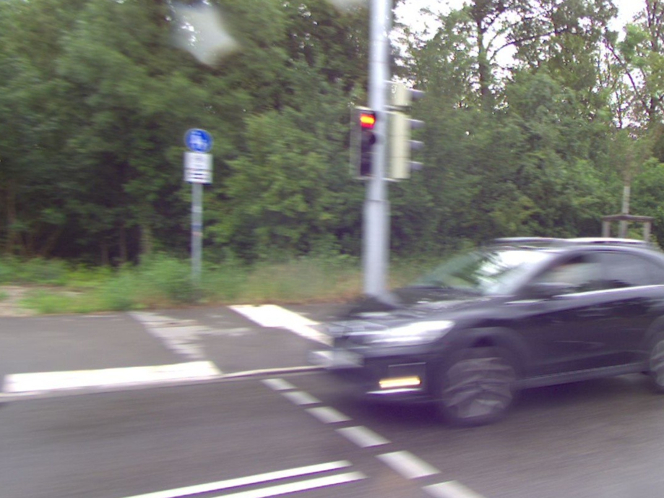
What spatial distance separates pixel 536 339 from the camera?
17.6 ft

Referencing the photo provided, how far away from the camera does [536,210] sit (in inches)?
759

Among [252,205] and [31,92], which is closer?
[252,205]

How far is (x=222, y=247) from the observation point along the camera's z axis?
1447cm

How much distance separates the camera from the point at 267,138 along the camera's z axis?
14.7 metres

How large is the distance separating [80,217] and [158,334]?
34.6 ft

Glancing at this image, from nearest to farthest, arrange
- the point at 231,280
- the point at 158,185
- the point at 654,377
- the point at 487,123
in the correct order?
the point at 654,377, the point at 231,280, the point at 158,185, the point at 487,123

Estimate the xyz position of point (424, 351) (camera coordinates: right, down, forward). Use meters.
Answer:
(0.84, 0.90, 5.48)

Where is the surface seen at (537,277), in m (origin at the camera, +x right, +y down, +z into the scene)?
(2.53, 0.33, 7.28)

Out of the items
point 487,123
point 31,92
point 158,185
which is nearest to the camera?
point 31,92

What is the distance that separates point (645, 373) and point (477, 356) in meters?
2.94

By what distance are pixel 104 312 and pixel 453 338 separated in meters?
7.08

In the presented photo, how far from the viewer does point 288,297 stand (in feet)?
41.3

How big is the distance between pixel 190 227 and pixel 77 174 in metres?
3.84

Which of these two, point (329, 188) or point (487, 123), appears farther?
point (487, 123)

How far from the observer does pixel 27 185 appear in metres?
18.7

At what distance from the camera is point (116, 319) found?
32.1 feet

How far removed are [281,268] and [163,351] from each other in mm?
5323

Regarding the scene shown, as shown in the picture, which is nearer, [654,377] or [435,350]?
[435,350]

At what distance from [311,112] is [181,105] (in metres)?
3.19

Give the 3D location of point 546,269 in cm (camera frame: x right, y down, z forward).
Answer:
(265, 24, 732)

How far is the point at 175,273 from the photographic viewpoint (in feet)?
38.5

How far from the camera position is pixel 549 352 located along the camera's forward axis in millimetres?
5418
